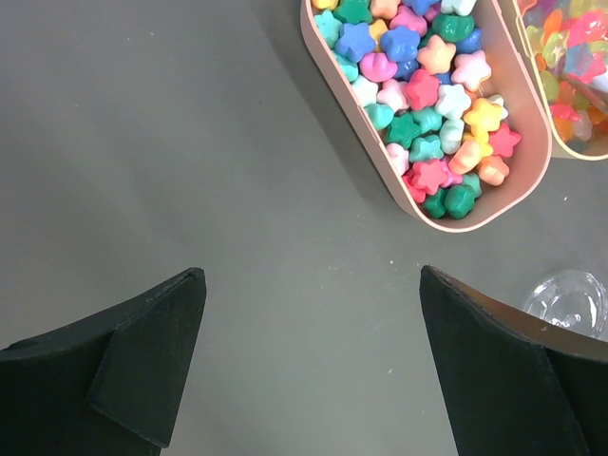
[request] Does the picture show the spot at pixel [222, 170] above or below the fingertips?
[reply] above
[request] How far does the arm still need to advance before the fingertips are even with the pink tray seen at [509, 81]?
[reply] 14.3 centimeters
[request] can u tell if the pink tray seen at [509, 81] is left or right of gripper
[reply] right
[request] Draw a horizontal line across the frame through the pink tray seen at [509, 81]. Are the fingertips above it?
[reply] no
